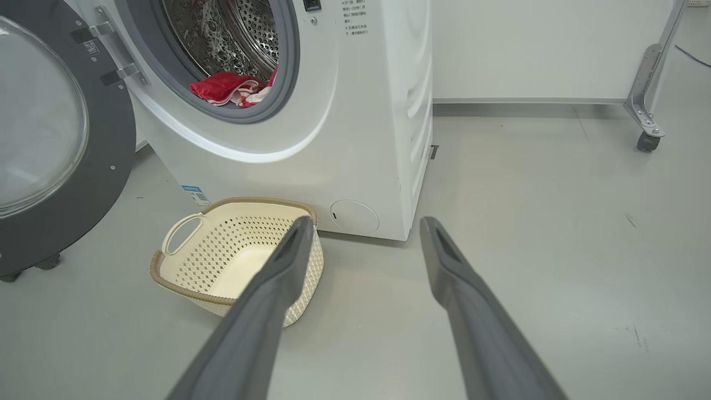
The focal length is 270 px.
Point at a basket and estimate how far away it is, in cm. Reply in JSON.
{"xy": [206, 271], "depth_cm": 57.1}
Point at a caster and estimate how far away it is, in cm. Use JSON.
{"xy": [647, 142], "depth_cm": 66.4}
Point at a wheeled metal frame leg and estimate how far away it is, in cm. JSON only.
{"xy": [655, 54], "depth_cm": 64.9}
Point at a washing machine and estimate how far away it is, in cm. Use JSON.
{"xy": [324, 148], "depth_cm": 45.2}
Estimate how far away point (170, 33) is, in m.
0.468
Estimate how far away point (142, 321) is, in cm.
55.2
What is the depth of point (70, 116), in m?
0.400
